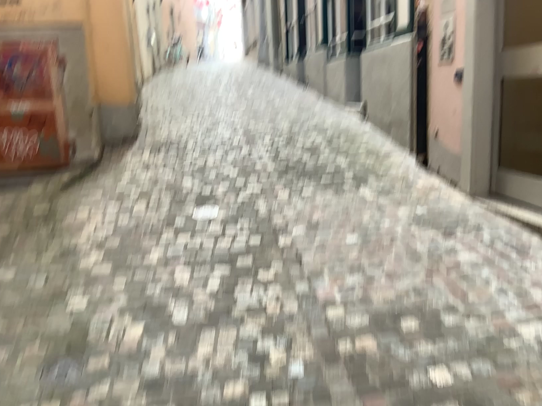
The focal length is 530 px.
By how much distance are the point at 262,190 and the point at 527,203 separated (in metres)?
2.04

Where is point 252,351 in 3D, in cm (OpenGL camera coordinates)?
(-8, -63, -227)

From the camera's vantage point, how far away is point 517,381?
198 centimetres

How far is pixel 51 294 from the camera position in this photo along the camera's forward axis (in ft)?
9.14

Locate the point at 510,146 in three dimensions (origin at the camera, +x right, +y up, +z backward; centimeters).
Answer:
(205, 49, -450)

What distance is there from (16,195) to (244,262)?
8.12 ft

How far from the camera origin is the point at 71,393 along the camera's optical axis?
79.6 inches

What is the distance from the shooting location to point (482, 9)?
3839mm

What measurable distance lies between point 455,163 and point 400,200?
0.60 metres

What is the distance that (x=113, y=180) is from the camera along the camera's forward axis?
16.1 feet

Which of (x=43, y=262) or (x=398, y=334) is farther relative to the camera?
(x=43, y=262)

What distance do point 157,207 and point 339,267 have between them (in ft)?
5.56

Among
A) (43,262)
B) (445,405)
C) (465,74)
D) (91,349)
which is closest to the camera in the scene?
(445,405)

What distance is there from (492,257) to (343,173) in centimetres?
204

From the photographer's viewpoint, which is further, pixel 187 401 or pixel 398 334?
pixel 398 334

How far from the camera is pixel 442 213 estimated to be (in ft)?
12.7

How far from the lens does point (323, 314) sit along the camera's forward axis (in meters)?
2.56

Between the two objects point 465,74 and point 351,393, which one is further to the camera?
point 465,74

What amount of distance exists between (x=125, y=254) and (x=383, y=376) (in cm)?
184

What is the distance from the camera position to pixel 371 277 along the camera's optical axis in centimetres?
292

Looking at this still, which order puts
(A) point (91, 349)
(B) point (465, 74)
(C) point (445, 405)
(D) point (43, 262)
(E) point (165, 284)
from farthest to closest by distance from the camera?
(B) point (465, 74) → (D) point (43, 262) → (E) point (165, 284) → (A) point (91, 349) → (C) point (445, 405)

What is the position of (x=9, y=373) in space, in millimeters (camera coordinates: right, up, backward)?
(-1046, -683, -2143)

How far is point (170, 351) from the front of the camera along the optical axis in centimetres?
227
